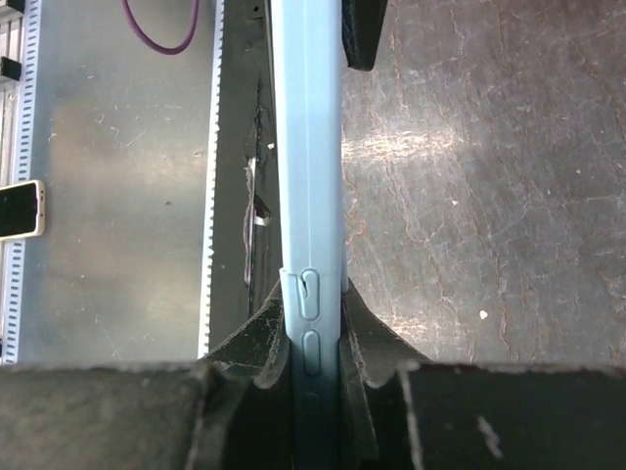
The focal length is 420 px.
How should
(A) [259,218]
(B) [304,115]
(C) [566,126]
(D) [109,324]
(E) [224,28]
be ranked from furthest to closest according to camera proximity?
1. (D) [109,324]
2. (E) [224,28]
3. (A) [259,218]
4. (C) [566,126]
5. (B) [304,115]

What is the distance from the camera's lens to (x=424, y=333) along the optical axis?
1.220 feet

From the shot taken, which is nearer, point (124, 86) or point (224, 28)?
point (224, 28)

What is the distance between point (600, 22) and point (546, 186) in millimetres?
134

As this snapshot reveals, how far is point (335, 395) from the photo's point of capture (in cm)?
9.3

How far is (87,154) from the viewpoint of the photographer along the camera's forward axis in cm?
58.0

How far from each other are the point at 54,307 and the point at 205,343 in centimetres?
27.2

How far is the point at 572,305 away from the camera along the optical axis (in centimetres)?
32.2

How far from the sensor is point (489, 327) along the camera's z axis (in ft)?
1.14

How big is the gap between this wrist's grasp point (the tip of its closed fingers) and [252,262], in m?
0.31

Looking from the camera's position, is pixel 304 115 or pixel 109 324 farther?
pixel 109 324

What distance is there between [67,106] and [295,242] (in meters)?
0.66

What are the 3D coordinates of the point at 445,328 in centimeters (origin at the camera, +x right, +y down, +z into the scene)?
(11.6, 8.2, 36.4)

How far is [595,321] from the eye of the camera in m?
0.32

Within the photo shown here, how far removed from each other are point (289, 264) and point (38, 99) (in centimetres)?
71.9

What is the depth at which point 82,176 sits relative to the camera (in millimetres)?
582

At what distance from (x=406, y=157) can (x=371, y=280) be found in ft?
0.39

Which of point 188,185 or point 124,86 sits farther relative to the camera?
point 124,86

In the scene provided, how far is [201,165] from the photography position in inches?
19.30

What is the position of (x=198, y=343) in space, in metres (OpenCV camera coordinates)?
(-0.130, 0.123, 0.479)

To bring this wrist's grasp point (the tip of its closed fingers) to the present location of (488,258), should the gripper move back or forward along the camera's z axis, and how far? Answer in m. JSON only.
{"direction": "forward", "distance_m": 0.202}

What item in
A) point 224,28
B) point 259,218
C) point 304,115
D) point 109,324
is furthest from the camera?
point 109,324

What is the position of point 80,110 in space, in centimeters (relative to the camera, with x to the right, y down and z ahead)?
(-32.4, -17.4, 59.3)

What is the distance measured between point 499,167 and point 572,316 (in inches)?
5.19

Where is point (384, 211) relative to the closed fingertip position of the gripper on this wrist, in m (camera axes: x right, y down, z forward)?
(0.066, -0.039, 0.245)

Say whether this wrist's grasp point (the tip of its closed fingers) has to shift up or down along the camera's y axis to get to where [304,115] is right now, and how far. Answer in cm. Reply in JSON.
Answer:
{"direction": "up", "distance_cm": 3.9}

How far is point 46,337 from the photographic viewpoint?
59.9 centimetres
